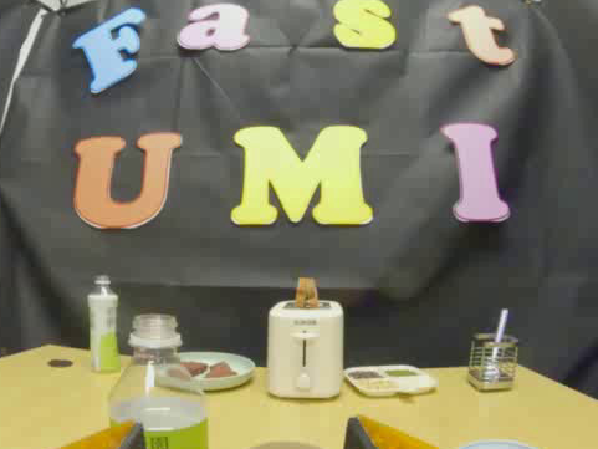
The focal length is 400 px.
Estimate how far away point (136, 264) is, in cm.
98.9
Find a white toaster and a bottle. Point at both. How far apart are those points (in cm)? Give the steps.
White toaster: pixel (303, 327), depth ≈ 61.9 cm
Bottle: pixel (154, 398), depth ≈ 20.1 cm
Offset across the image ≈ 13.7 cm
Depth offset = 61.9 - 20.1 = 41.8 cm
Distance = √(offset across the image² + depth offset²) = √(13.7² + 41.8²) = 44.0 cm
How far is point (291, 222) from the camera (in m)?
0.951
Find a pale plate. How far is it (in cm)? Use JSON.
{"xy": [236, 361], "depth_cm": 84.2}
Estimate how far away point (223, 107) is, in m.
0.994
